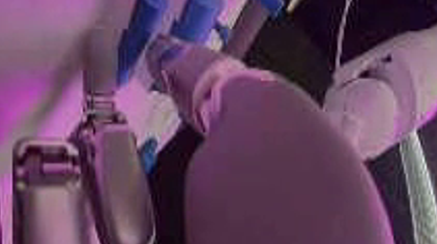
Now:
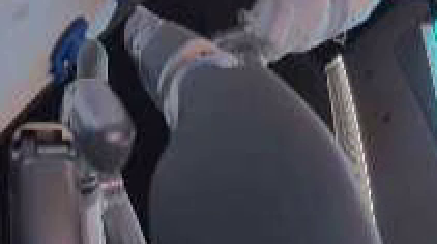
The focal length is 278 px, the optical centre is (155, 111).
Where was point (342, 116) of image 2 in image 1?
[418, 190]
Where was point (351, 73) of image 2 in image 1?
[425, 141]
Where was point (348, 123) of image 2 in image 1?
[425, 197]
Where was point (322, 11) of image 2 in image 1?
[390, 118]
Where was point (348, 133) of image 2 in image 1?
[425, 208]
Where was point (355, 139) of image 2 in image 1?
[432, 214]
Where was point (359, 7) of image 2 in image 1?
[427, 104]
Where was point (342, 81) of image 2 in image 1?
[416, 152]
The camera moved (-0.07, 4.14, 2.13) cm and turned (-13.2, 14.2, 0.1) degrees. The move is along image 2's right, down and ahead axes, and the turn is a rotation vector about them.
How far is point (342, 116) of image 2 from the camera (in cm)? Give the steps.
Match in image 1: (418, 190)
Lens distortion: too large to triangulate
Estimated depth ≈ 240.4 cm
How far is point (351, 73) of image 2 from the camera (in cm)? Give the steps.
Match in image 1: (425, 141)
Lens distortion: too large to triangulate
Estimated depth ≈ 261.0 cm
